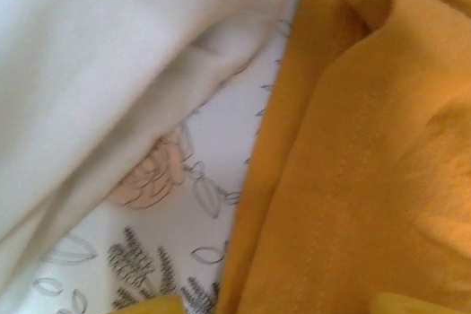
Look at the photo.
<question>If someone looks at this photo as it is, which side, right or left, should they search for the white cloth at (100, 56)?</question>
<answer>left</answer>
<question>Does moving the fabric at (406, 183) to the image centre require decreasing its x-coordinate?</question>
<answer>yes</answer>
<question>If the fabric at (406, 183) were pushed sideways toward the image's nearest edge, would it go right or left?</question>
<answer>right</answer>
